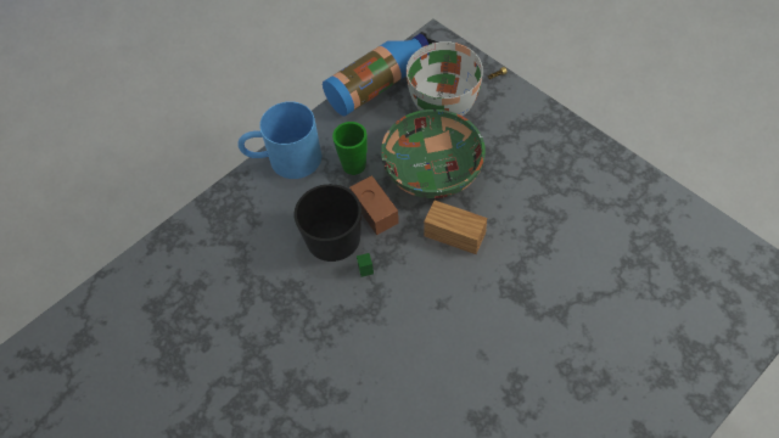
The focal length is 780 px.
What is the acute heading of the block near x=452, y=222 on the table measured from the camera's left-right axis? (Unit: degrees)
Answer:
24 degrees
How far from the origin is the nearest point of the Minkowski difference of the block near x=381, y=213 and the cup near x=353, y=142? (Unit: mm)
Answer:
32 mm
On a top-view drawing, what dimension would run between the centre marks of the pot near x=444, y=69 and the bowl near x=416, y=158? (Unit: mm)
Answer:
144 mm
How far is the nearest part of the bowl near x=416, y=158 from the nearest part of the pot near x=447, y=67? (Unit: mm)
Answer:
6 mm
